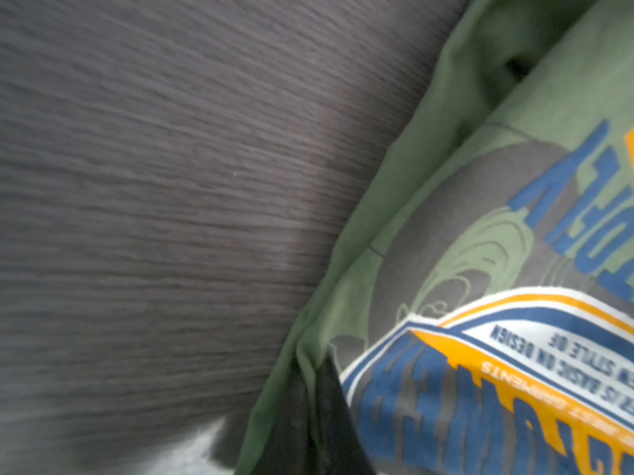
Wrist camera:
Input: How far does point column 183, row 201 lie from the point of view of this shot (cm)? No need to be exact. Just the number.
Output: 7
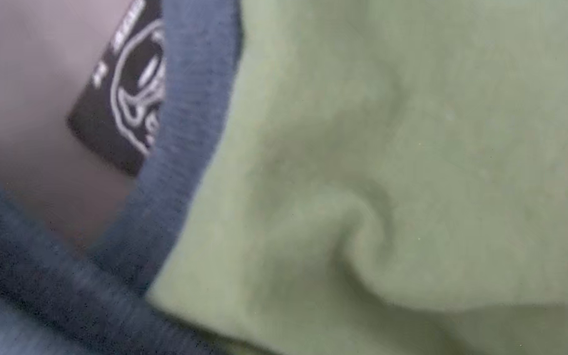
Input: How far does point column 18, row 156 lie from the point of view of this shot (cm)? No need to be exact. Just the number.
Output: 10
